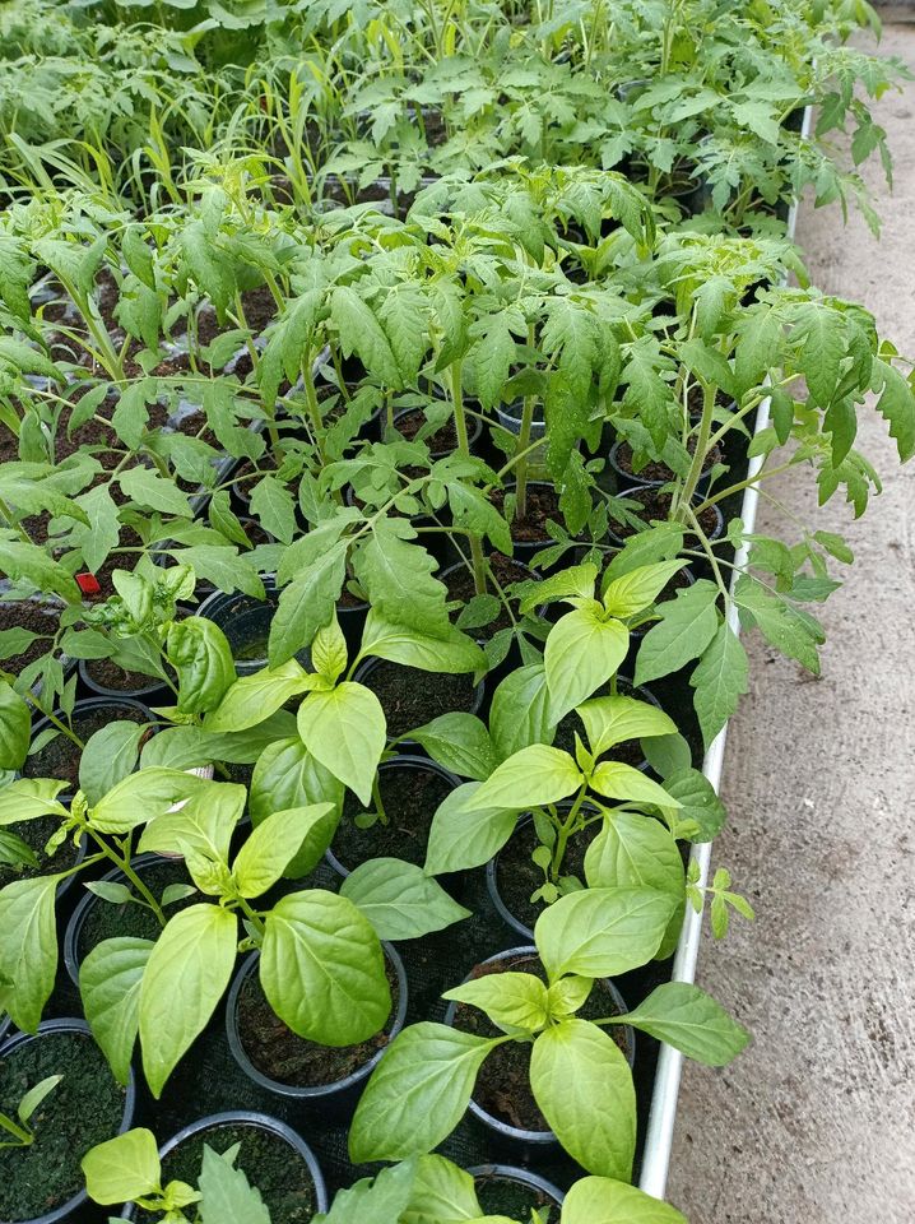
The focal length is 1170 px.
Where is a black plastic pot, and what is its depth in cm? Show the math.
Pixel: (496, 1123)
Endpoints: (514, 1149), (534, 947)
Size in pixels = √((534 − 514)² + (1149 − 947)²) = 203 px
Real size ≈ 10.1 cm
Depth = focal length × real size ÷ size in pixels = 1170 × 10.1 ÷ 203 = 58.2 cm
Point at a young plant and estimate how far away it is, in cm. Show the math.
Pixel: (552, 1037)
Endpoints: (349, 1140), (682, 983)
Size in pixels = √((682 − 349)² + (1140 − 983)²) = 368 px
Real size ≈ 16.5 cm
Depth = focal length × real size ÷ size in pixels = 1170 × 16.5 ÷ 368 = 52.5 cm
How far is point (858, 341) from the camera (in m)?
0.591
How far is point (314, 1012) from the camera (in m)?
0.501
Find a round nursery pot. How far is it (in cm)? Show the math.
Pixel: (514, 1057)
Endpoints: (496, 1144), (537, 953)
Size in pixels = √((537 − 496)² + (1144 − 953)²) = 195 px
Real size ≈ 10.2 cm
Depth = focal length × real size ÷ size in pixels = 1170 × 10.2 ÷ 195 = 61.2 cm
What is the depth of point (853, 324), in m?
0.593
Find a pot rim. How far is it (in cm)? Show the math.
Pixel: (314, 1088)
Endpoints: (231, 1049), (405, 1020)
Size in pixels = √((405 − 231)² + (1049 − 1020)²) = 176 px
Real size ≈ 9.1 cm
Depth = focal length × real size ÷ size in pixels = 1170 × 9.1 ÷ 176 = 60.5 cm
